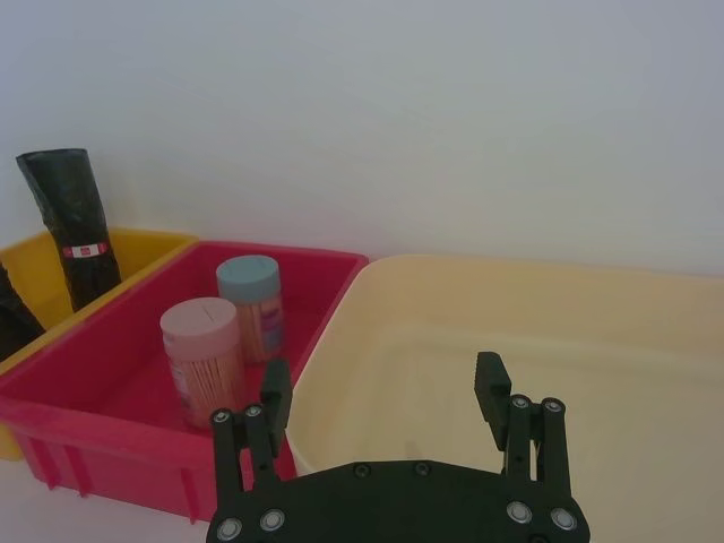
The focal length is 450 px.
> Point (497, 285) and the cream tub @ (634, 328): distance?
1) 6.0cm 2) 11.4cm 3) 21.5cm
2
> Distance of the cream tub @ (634, 328) from camera < 20cm?
1) Yes 2) No
2
> Tell me how far into the scene point (96, 74) sits, measured from the camera.
1) 22.7cm 2) 74.7cm 3) 12.5cm 4) 41.2cm
4
> How distant is point (315, 218) from point (96, 74)?
1) 24.4cm 2) 42.6cm
1
> At what distance from the camera does point (310, 174) appear?
1) 9.5cm 2) 25.1cm 3) 40.6cm 4) 15.5cm
3
> From where this photo was taken, how far away is point (315, 218)?
1) 42.5cm 2) 19.5cm
1
> What is the depth value of point (497, 285)?
1) 37.8cm 2) 68.0cm 3) 21.1cm 4) 11.7cm
1
> Tell me the distance from the viewpoint to point (268, 304).
1) 35.2cm 2) 101.4cm 3) 59.7cm
1
